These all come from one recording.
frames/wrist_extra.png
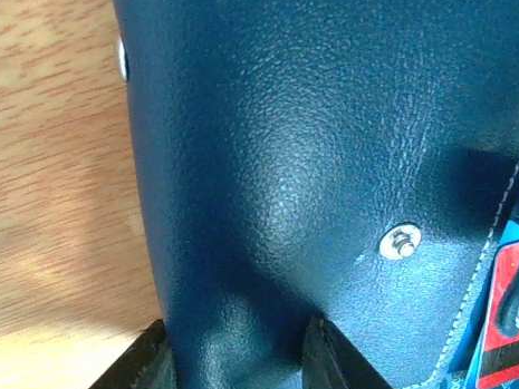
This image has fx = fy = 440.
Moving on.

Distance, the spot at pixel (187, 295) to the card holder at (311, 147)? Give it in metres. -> 0.032 meters
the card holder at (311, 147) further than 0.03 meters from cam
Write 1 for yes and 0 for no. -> 1
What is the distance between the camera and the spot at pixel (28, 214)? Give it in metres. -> 0.076 meters
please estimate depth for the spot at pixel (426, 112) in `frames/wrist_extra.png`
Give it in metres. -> 0.071 meters
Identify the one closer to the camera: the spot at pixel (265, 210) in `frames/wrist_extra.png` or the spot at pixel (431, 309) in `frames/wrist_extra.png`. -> the spot at pixel (265, 210) in `frames/wrist_extra.png`
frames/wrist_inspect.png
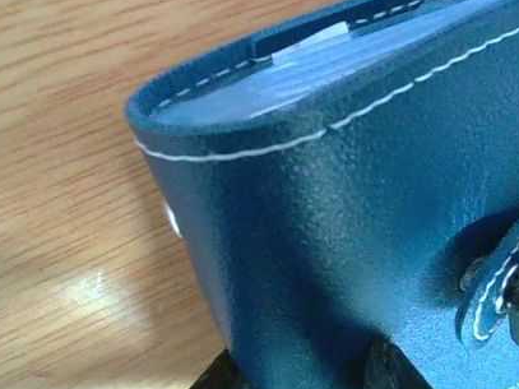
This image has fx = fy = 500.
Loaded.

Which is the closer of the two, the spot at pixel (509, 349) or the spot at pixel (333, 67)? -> the spot at pixel (333, 67)
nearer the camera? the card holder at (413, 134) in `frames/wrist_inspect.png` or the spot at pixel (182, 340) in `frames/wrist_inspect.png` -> the card holder at (413, 134) in `frames/wrist_inspect.png`
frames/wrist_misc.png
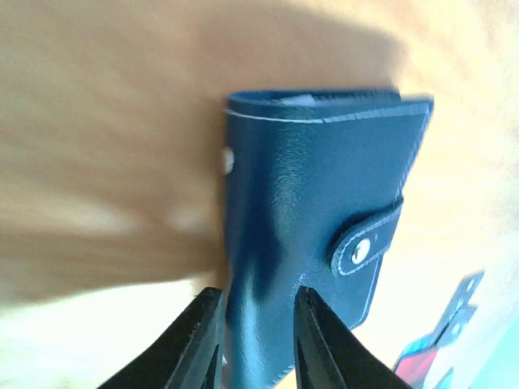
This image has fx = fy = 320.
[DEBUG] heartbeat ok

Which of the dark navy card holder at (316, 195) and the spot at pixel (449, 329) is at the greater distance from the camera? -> the spot at pixel (449, 329)
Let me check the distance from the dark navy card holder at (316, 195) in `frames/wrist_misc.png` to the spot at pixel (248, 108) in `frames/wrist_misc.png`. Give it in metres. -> 0.025 meters
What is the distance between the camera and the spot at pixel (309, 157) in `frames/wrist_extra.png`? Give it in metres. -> 0.068 meters
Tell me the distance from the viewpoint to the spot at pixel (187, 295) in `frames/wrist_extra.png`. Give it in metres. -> 0.074 meters
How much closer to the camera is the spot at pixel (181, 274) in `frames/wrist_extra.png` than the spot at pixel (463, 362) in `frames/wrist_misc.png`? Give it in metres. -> 0.428 meters
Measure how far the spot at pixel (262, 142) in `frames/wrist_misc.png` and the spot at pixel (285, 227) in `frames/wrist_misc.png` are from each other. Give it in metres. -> 0.020 meters
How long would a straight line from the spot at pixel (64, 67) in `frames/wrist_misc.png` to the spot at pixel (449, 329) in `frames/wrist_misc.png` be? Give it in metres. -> 0.413 meters
